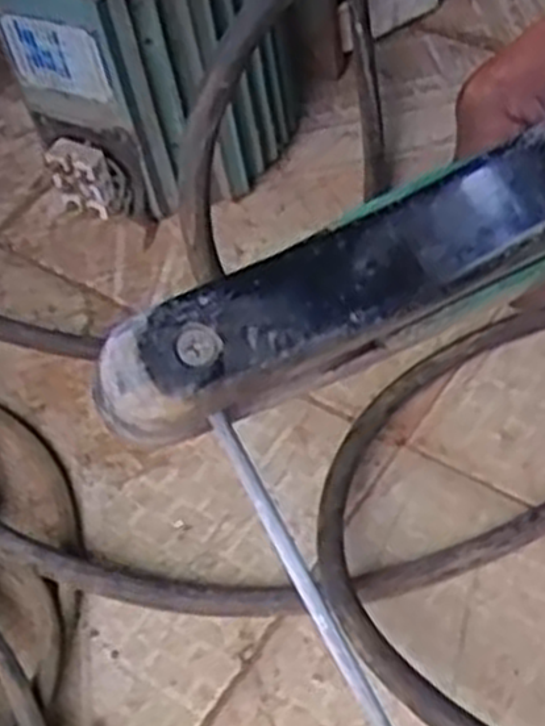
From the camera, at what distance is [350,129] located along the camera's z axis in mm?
702

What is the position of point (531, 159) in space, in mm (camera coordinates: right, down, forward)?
(61, -48, 246)

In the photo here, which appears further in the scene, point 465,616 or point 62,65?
point 62,65

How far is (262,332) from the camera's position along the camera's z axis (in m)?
0.238

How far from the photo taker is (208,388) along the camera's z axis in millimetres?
234

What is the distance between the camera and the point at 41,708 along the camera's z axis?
1.557 ft

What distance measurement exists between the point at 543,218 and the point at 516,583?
280 mm

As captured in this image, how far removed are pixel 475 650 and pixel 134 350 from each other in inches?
11.65

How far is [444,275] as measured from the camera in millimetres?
250

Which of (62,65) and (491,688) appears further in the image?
(62,65)

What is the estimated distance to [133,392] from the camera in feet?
0.756

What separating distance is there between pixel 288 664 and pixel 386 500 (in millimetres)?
95

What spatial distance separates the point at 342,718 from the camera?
46.1 cm

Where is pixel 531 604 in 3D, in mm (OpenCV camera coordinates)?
(118, 110, 476)

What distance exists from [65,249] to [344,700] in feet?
1.147

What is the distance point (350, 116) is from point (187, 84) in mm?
148

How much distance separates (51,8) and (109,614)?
322 millimetres

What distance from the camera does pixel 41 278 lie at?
2.187 feet

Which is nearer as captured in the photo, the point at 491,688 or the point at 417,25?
the point at 491,688

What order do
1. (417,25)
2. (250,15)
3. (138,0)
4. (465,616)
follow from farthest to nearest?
(417,25) → (138,0) → (465,616) → (250,15)

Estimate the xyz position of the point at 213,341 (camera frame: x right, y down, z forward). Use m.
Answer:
(-0.013, -0.005, 0.236)

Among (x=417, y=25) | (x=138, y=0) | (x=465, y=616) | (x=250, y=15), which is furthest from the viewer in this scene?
(x=417, y=25)

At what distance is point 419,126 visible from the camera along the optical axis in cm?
69.5
